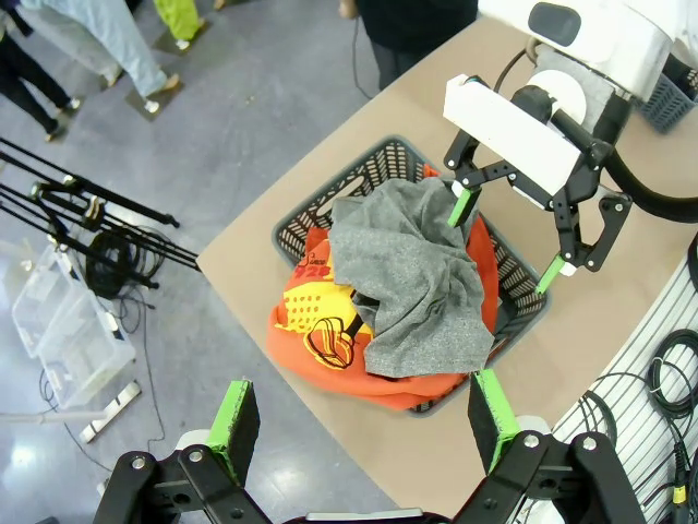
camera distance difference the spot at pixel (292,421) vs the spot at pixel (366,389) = 1.05 m.
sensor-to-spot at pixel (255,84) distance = 1.83 m.
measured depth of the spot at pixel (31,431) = 1.65 m.
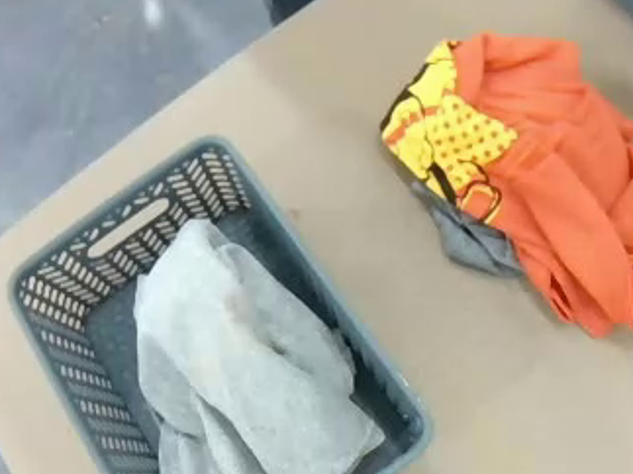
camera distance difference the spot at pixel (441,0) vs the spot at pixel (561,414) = 0.16 m.
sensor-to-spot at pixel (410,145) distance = 0.63 m.
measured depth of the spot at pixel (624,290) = 0.56 m.
